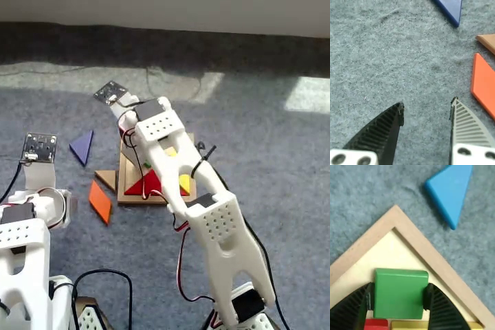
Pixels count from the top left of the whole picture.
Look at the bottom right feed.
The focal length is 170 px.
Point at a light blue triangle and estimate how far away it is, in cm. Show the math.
Pixel: (451, 193)
Opposite edges: (424, 187), (464, 197)
Apparent size = sqrt((464 - 424)^2 + (197 - 187)^2) = 41 px
Real size: about 2.4 cm
Distance = focal length * real size / apparent size = 170 * 2.4 / 41 = 10.0 cm
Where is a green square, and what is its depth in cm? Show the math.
Pixel: (401, 279)
Opposite edges: (399, 318), (401, 269)
Apparent size = sqrt((401 - 399)^2 + (318 - 269)^2) = 49 px
Real size: about 3.5 cm
Distance = focal length * real size / apparent size = 170 * 3.5 / 49 = 12.1 cm
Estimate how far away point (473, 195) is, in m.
0.109
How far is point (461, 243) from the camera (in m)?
0.117
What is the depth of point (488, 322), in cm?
12.6
